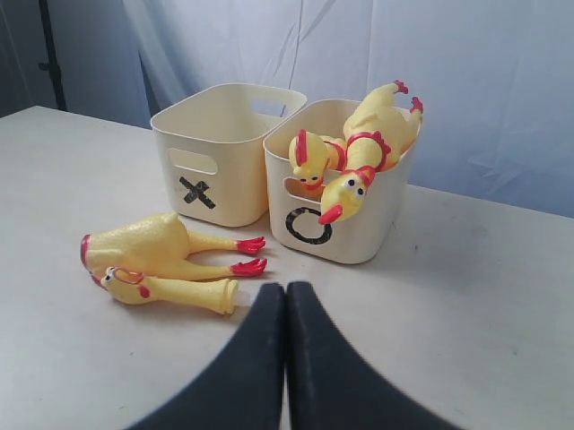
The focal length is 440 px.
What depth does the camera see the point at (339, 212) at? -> 377 mm
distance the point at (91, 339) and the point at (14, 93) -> 1345 mm
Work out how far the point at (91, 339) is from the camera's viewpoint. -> 477 mm
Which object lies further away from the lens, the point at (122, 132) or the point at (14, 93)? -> the point at (14, 93)
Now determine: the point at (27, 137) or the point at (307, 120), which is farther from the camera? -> the point at (27, 137)
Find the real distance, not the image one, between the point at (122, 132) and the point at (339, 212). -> 725 mm
